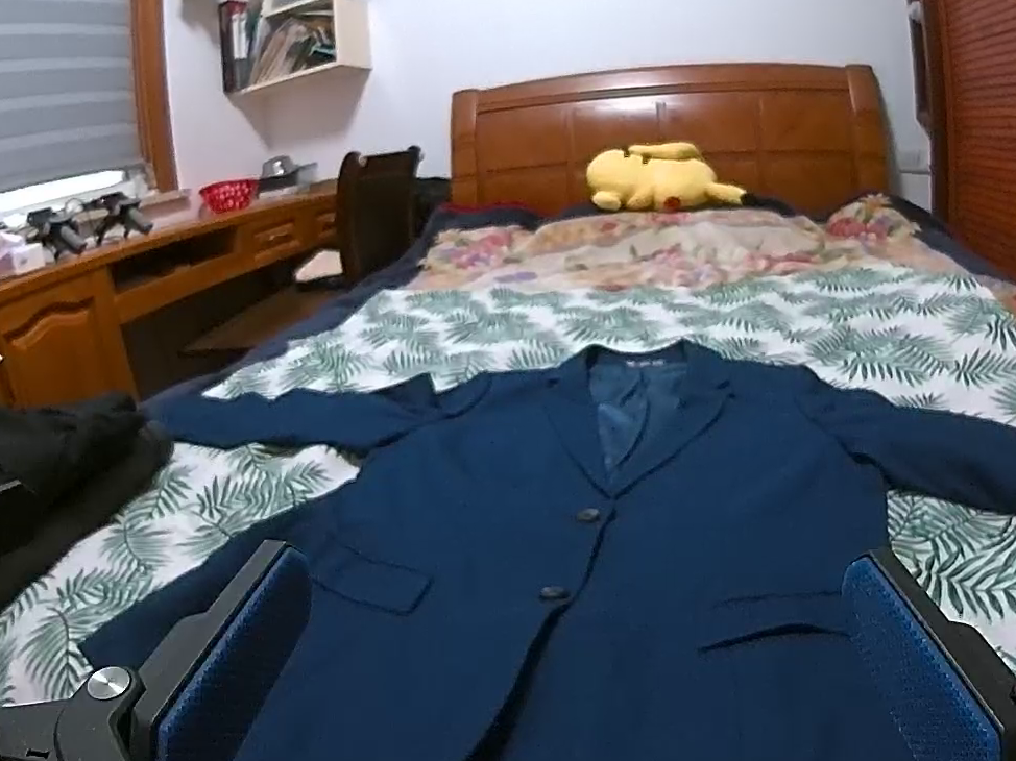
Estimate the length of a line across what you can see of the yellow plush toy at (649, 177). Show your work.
Physical size ≈ 37.8 cm
Endpoints: (589, 182), (715, 173)
Size in the image = sqrt((715 - 589)^2 + (182 - 173)^2) = 126 px
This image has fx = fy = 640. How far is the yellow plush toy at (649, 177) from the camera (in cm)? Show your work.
Distance from the camera = focal length * physical size / size in the image = 640 * 37.8 / 126 = 192.0 cm
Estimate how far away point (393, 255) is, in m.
1.763
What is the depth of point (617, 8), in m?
1.961
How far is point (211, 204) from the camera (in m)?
1.905
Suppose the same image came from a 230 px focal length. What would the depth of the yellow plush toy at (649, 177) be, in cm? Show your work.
Distance from the camera = focal length * physical size / size in the image = 230 * 37.8 / 126 = 69.0 cm
